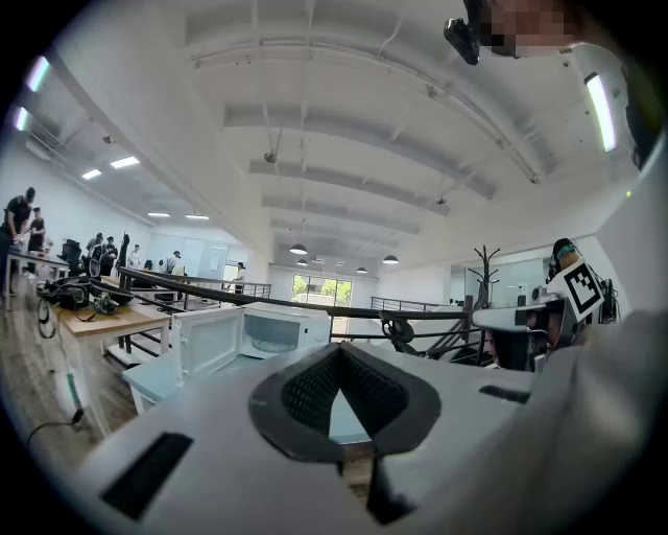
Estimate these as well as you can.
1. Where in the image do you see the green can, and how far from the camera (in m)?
I don't see a green can.
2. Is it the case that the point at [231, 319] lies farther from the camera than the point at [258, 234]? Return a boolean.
false
